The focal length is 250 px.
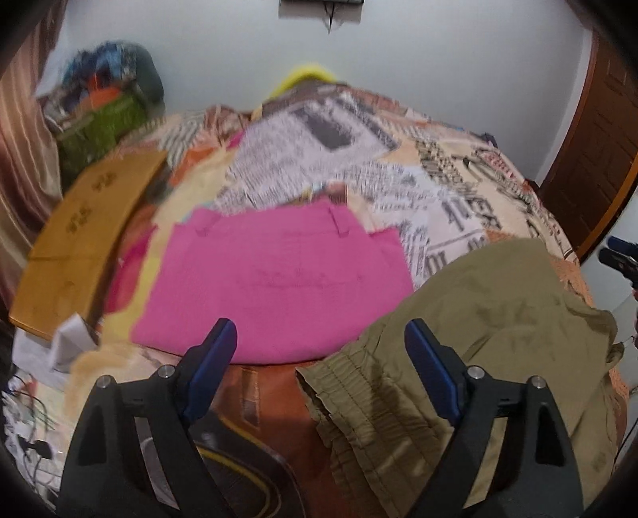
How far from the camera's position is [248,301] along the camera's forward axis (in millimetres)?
200

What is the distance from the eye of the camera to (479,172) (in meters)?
0.396

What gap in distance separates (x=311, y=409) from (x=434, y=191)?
0.313 m

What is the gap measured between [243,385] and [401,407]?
0.376 feet

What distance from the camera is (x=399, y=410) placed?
130 millimetres

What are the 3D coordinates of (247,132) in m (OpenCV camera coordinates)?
(-0.158, -0.271, 0.472)

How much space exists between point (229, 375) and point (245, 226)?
0.530 ft

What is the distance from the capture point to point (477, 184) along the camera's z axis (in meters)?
0.345

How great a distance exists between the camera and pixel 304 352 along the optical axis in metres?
0.181

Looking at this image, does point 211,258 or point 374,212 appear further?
point 374,212

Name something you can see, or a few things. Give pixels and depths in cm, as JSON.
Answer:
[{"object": "gathered elastic waistband", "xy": [359, 395], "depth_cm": 14.5}, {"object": "olive-green pants", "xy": [491, 319], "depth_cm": 16.4}]

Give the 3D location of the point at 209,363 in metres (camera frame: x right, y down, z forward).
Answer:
(-0.039, 0.038, 0.074)

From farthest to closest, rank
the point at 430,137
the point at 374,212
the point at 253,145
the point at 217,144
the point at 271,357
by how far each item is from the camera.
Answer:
1. the point at 217,144
2. the point at 430,137
3. the point at 253,145
4. the point at 374,212
5. the point at 271,357

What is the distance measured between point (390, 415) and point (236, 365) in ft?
0.399

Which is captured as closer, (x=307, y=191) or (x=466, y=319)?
(x=466, y=319)

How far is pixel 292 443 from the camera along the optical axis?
0.135 metres

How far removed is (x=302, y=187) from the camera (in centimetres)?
36.6

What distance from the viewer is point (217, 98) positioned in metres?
1.109
